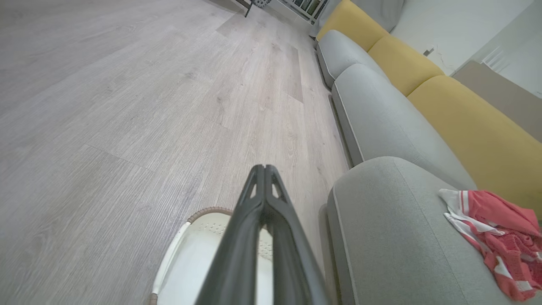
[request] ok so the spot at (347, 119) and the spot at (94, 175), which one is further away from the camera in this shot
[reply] spot at (347, 119)
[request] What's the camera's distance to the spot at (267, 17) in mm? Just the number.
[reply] 2585
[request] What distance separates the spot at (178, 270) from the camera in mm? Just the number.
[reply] 389
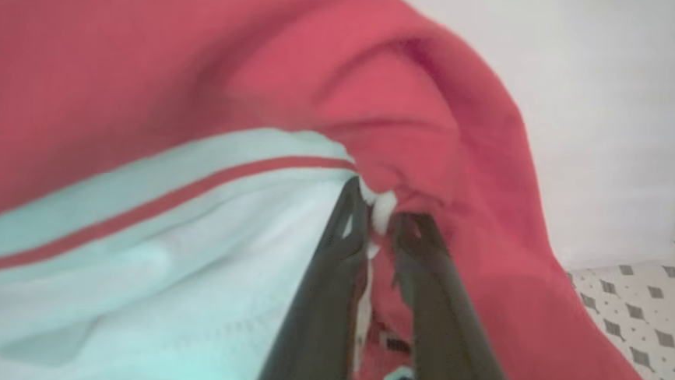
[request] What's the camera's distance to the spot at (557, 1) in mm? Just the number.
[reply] 115
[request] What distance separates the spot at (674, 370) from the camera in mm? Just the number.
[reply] 142
